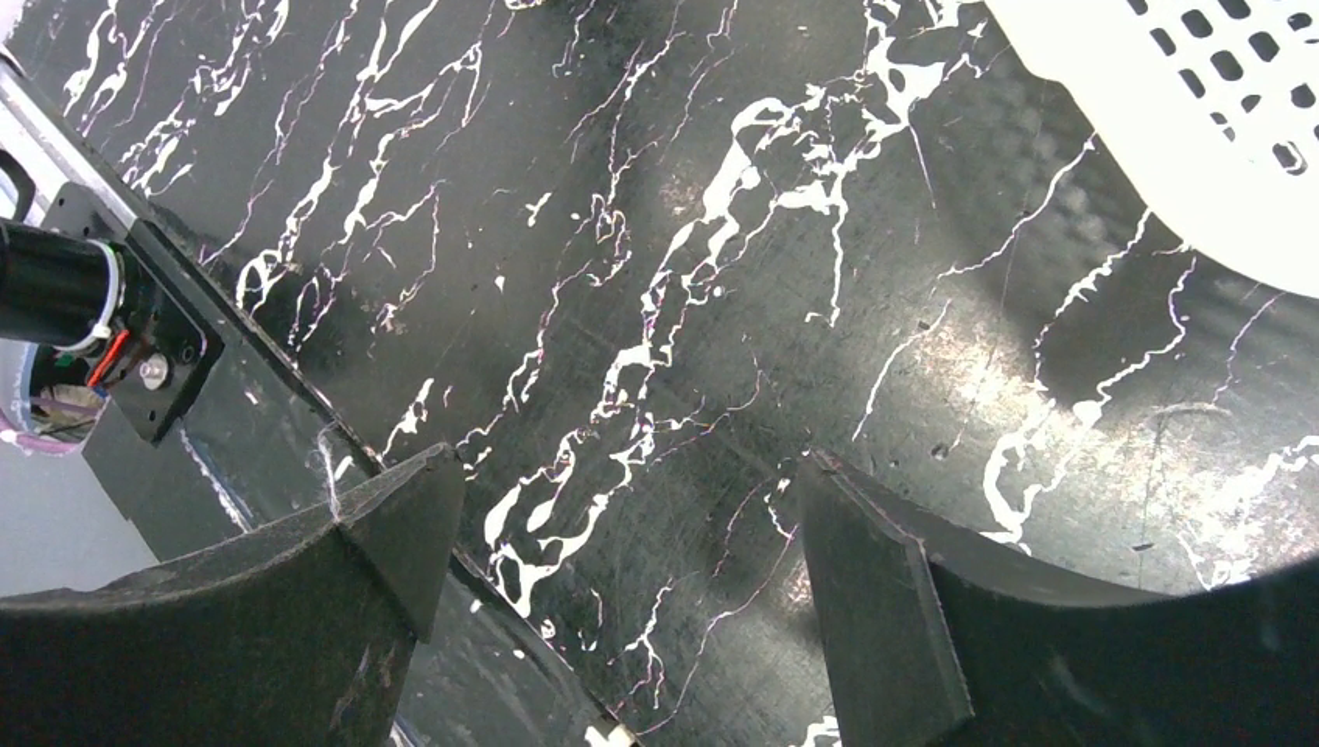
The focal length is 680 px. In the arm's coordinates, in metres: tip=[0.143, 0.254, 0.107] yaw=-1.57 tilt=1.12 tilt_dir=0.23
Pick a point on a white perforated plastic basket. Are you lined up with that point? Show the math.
White perforated plastic basket: pixel (1189, 73)
Going straight down, the gripper lands at: (747, 479)
Offset right in the picture ≈ 0.140 m
Offset up in the picture ≈ 0.113 m
Picture right, in the arm's axes = (cos(yaw), sin(yaw)) = (cos(-1.57), sin(-1.57)) = (0.001, -1.000)
Picture up, in the arm's axes = (-sin(yaw), cos(yaw)) = (1.000, 0.001)
Move = offset right * picture right + offset up * picture up = 0.140 * (0.001, -1.000) + 0.113 * (1.000, 0.001) = (0.113, -0.140) m
New position = tip + move = (0.143, 0.254) + (0.113, -0.140) = (0.256, 0.114) m
Distance to move = sqrt(0.113^2 + (-0.140)^2) = 0.180 m
Lined up (within 0.02 m)? 0.180 >= 0.02, so no
